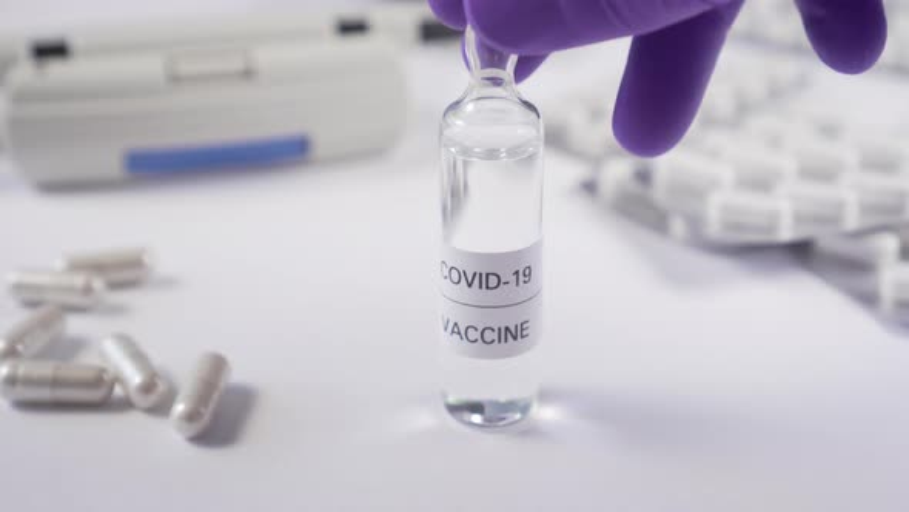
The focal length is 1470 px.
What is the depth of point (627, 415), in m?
0.256
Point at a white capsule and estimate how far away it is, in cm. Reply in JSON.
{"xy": [57, 287], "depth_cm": 28.8}
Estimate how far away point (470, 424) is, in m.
0.254
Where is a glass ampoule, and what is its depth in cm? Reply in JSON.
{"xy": [492, 244], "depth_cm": 25.1}
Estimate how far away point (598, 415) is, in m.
0.256
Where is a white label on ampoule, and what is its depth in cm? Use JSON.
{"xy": [492, 301], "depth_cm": 24.1}
